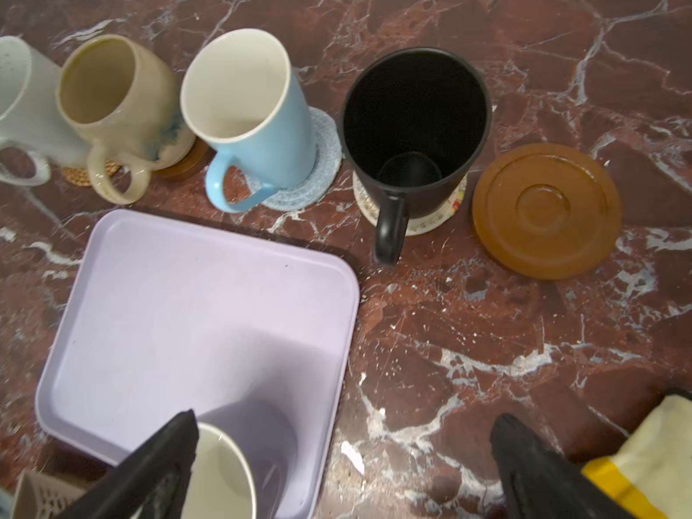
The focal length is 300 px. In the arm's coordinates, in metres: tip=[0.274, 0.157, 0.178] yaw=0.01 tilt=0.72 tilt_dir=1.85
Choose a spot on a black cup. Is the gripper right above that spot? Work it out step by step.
Black cup: pixel (413, 126)
Spot straight below the gripper: (381, 363)
Error right in the image: about 0.037 m
Error up in the image: about 0.178 m
Image right, in the arm's axes = (cos(yaw), sin(yaw)) = (cos(0.01), sin(0.01)) = (1.000, 0.010)
Image up, in the arm's axes = (-sin(yaw), cos(yaw)) = (-0.010, 1.000)
Move = error right * image right + error up * image up = 0.037 * (1.000, 0.010) + 0.178 * (-0.010, 1.000) = (0.035, 0.178) m
Goal = tip + move = (0.274, 0.157) + (0.035, 0.178) = (0.309, 0.335) m
Length of the move = sqrt(0.035^2 + 0.178^2) = 0.181 m
Lined up (within 0.02 m)? 0.181 >= 0.02, so no
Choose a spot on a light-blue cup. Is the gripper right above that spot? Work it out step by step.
Light-blue cup: pixel (248, 104)
Spot straight below the gripper: (381, 363)
Error right in the image: about -0.105 m
Error up in the image: about 0.212 m
Image right, in the arm's axes = (cos(yaw), sin(yaw)) = (cos(0.01), sin(0.01)) = (1.000, 0.010)
Image up, in the arm's axes = (-sin(yaw), cos(yaw)) = (-0.010, 1.000)
Move = error right * image right + error up * image up = -0.105 * (1.000, 0.010) + 0.212 * (-0.010, 1.000) = (-0.107, 0.211) m
Goal = tip + move = (0.274, 0.157) + (-0.107, 0.211) = (0.167, 0.368) m
Length of the move = sqrt((-0.107)^2 + 0.211^2) = 0.237 m
Lined up (within 0.02 m)? 0.237 >= 0.02, so no
